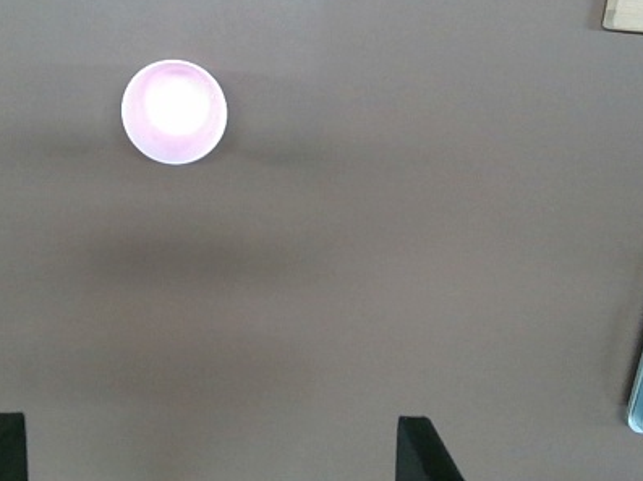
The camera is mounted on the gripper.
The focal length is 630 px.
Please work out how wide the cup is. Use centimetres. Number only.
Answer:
7.9
